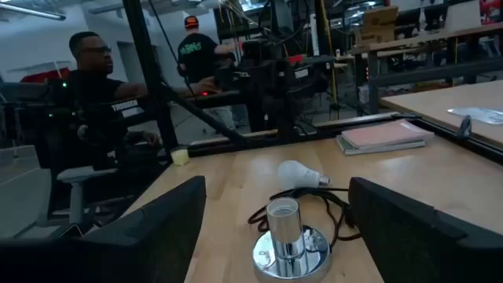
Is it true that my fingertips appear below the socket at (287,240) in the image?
No.
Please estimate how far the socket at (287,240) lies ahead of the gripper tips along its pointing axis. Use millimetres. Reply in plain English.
Along where the gripper points, the separation between its tips and the socket at (287,240) is 134 millimetres.
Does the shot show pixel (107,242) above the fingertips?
No.
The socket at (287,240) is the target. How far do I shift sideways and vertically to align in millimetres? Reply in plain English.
To point right at the socket at (287,240), I need to shift 27 millimetres right and 148 millimetres down.
